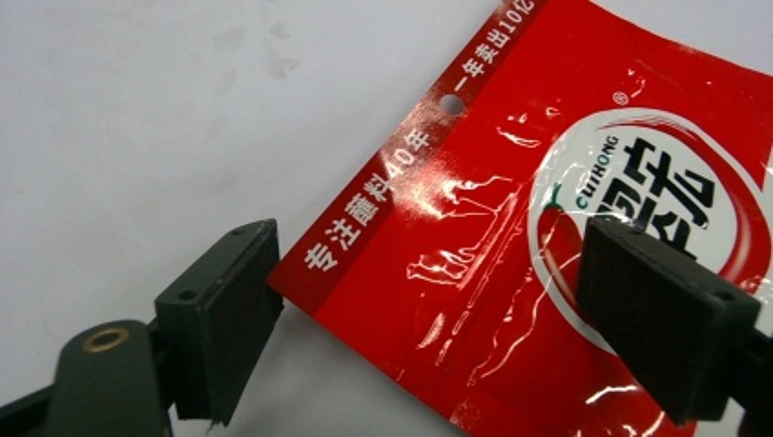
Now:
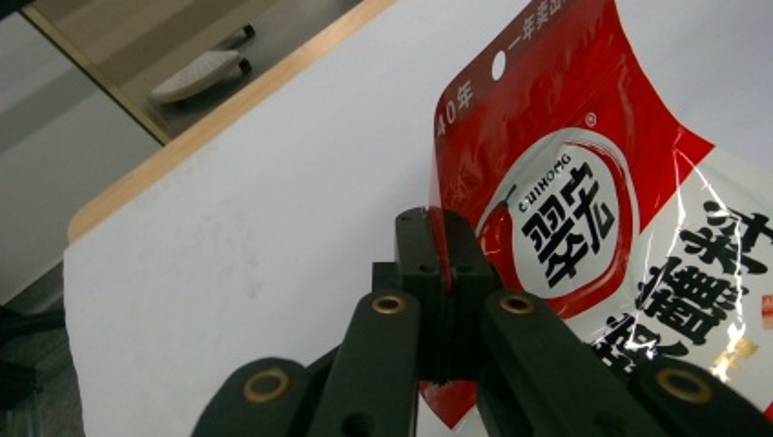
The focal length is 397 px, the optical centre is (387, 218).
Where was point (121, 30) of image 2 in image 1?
out of view
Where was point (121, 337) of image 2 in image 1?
[26, 93]
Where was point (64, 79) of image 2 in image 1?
out of view
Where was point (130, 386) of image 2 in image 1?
[41, 165]
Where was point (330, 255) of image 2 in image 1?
[412, 47]
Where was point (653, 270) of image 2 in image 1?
out of view
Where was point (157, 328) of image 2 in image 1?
[100, 91]
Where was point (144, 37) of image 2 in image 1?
out of view
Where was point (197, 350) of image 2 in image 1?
[176, 132]
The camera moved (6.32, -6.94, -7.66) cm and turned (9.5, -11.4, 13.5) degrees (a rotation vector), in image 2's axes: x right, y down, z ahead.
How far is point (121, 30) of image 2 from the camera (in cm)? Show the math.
Same point in image 1: out of view, so can't triangulate
Estimated depth ≈ 108.9 cm
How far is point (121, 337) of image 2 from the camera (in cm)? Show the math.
Same point in image 1: (26, 93)
Lens distortion: small
Without the rotation = (26, 93) rotated by (-9.5, 11.4, -13.5) degrees = (146, 239)
Shift in y = 239 - 337 = -98 px
Pixels from centre = 239 - 218 = 21 px
Depth = (focal length * move down - pixels from centre * move ahead) / shift = (397 * (-6.94) - 21 * (-7.66)) / (-98) = (-2755.18 - (-160.86)) / (-98) = -2594.32 / (-98) = 26.5 cm
